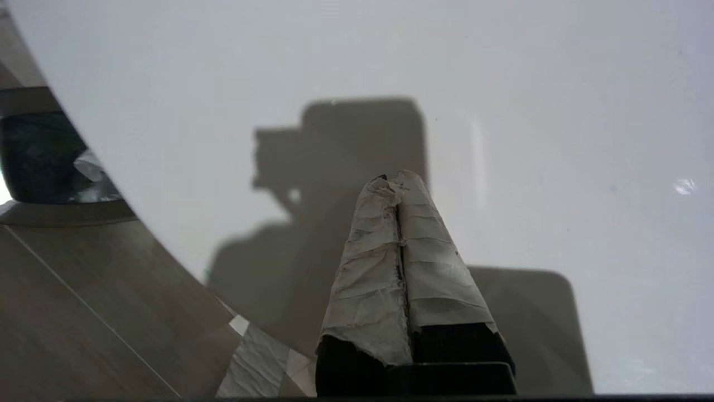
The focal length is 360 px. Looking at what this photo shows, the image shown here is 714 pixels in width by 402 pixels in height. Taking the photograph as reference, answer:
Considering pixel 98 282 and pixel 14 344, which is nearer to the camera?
pixel 14 344

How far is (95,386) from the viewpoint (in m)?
0.46

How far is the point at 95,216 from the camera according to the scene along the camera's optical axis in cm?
49.4

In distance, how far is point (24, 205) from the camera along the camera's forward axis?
1.601 feet

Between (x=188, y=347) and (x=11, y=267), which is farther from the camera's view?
(x=188, y=347)

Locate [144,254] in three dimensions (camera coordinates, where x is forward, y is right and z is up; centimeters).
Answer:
(72.1, -43.1, -10.0)

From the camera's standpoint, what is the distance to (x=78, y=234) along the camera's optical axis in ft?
2.01

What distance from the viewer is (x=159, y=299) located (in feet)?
2.22

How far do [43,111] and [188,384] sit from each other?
18.08 inches

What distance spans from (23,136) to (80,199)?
0.351ft

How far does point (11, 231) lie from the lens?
51.2 centimetres

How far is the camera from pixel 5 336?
1.361 ft

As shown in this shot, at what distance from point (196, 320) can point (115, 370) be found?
0.749 feet

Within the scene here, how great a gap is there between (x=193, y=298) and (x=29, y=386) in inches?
14.48

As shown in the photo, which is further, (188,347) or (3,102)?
(188,347)

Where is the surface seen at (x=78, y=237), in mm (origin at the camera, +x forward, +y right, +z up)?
(609, -478, -56)

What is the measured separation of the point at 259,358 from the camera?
24.58 inches

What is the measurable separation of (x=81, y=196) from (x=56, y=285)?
0.433 ft

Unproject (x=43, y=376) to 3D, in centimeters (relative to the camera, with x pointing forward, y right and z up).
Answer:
(41.9, -36.9, -20.0)

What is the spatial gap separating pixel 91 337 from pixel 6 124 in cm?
30.6

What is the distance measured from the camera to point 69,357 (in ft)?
1.50
